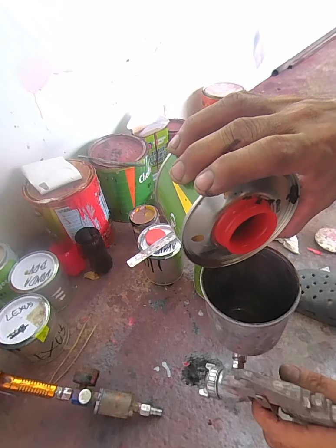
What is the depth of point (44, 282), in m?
0.53
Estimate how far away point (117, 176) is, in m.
0.66
